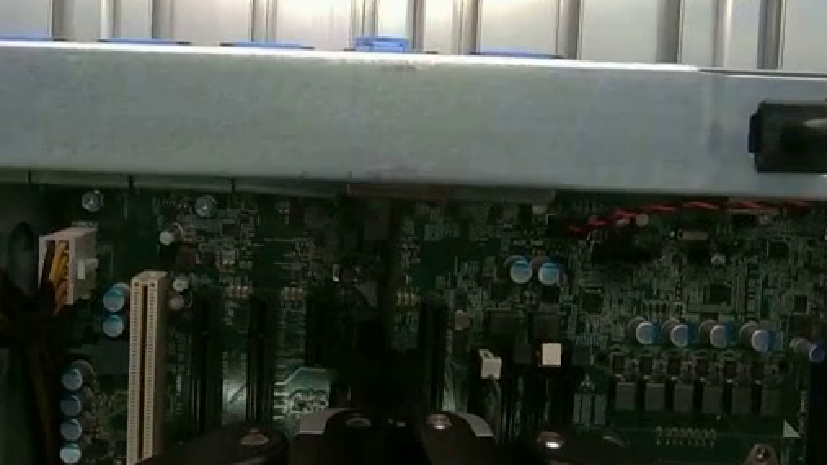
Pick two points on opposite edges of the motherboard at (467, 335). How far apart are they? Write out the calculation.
Actual size ≈ 27.8 cm
Endpoints: (67, 334), (825, 336)
Apparent size = sqrt((825 - 67)^2 + (336 - 334)^2) = 758 px
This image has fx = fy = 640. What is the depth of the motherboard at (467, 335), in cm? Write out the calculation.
Depth = focal length * actual size / apparent size = 640 * 27.8 / 758 = 23.5 cm
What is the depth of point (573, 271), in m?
0.23
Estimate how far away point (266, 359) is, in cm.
23.4
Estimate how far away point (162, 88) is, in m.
0.08
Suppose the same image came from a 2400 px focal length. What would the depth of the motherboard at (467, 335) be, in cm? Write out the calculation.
Depth = focal length * actual size / apparent size = 2400 * 27.8 / 758 = 88.0 cm
